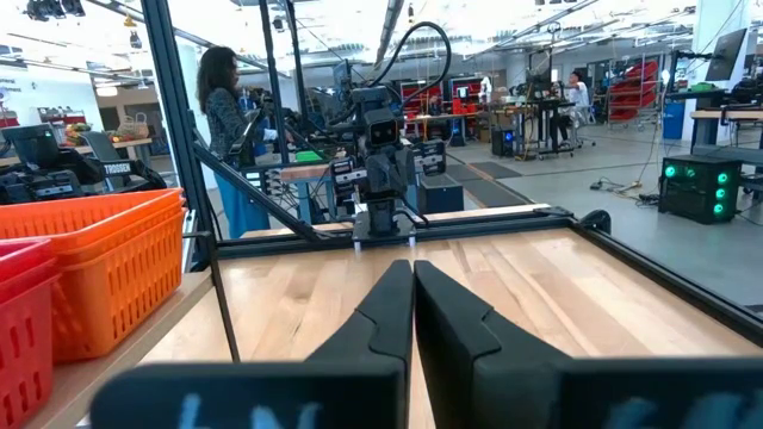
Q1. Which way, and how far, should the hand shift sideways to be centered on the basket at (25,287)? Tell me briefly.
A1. 161 mm left to line up with the basket at (25,287).

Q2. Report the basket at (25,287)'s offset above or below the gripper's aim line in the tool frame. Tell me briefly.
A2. You'd move 31 mm down.

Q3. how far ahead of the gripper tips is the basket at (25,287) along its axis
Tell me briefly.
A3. Something like 46 mm.

